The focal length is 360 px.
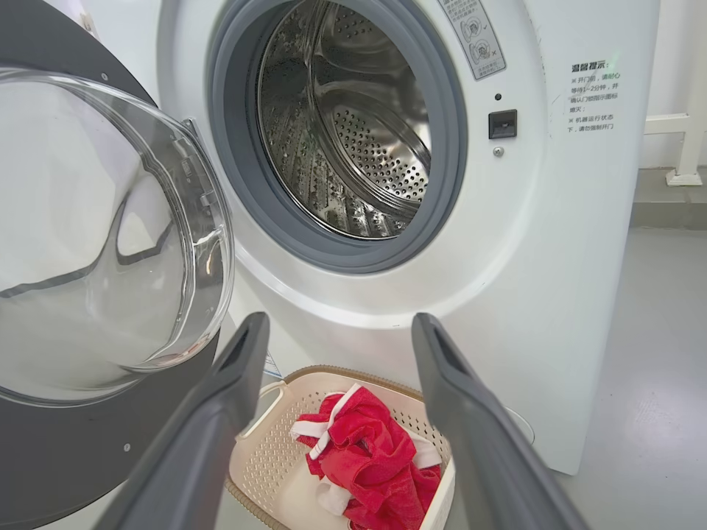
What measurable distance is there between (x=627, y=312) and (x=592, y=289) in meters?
0.484

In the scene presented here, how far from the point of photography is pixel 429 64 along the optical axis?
0.299 m

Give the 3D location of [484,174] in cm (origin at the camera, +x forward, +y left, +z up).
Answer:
(32.9, -11.4, 8.0)

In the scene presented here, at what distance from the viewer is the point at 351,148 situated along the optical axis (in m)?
0.724

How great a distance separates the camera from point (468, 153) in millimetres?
329

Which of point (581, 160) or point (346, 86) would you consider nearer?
point (581, 160)

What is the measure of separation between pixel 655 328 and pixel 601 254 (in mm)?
491

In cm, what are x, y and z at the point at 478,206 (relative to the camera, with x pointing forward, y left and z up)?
(34.7, -11.5, 5.4)

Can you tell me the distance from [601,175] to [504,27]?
0.418 ft

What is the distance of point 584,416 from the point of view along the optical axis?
39.8 centimetres

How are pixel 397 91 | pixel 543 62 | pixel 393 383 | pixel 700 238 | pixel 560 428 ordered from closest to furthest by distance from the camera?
pixel 543 62 → pixel 560 428 → pixel 393 383 → pixel 397 91 → pixel 700 238

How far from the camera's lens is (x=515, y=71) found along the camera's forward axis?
27.5 centimetres

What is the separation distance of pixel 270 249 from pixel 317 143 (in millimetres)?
276

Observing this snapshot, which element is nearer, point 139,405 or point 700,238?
point 139,405

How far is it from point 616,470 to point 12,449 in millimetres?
636

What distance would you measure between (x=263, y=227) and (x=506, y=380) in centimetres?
36.5

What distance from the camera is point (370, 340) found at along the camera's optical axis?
0.506 m

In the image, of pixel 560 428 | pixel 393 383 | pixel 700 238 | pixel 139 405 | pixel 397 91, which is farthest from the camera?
pixel 700 238

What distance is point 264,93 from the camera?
0.487 meters

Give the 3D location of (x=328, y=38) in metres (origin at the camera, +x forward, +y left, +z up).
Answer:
(0.613, 0.045, 0.388)

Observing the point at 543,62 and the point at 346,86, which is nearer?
the point at 543,62

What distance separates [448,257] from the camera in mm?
394

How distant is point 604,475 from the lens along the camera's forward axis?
473mm
